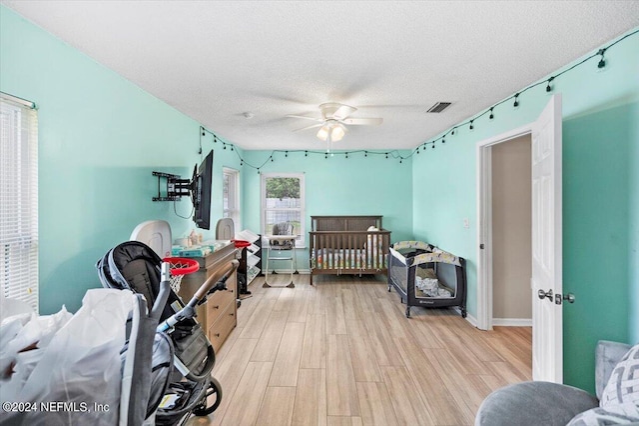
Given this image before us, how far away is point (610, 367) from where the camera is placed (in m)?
1.47

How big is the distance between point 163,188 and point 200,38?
1.67 meters

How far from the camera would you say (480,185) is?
332cm

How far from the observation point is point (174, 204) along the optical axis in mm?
3217

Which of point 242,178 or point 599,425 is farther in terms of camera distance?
point 242,178

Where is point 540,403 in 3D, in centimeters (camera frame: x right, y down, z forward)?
(103, 89, 137)

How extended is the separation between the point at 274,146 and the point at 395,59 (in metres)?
3.59

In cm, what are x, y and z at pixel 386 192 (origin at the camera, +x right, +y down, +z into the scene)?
(135, -41, 585)

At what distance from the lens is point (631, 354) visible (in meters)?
1.31

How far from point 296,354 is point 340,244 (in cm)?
260

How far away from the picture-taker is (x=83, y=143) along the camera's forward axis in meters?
1.95

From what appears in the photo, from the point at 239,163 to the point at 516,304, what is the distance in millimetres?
4801

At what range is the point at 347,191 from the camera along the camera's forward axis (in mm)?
5848

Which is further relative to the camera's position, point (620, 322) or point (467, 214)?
point (467, 214)

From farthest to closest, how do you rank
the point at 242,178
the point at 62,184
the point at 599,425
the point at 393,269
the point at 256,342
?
1. the point at 242,178
2. the point at 393,269
3. the point at 256,342
4. the point at 62,184
5. the point at 599,425

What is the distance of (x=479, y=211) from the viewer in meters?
3.32

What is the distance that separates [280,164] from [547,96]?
4.34 m

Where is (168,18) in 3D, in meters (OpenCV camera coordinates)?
(-0.82, -1.06, 1.59)

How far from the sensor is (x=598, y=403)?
139 cm

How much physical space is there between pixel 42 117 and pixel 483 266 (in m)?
4.01

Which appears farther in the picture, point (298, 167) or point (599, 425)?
point (298, 167)

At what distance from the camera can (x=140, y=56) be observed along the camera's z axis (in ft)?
6.61

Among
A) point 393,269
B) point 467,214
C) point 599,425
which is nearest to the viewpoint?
point 599,425
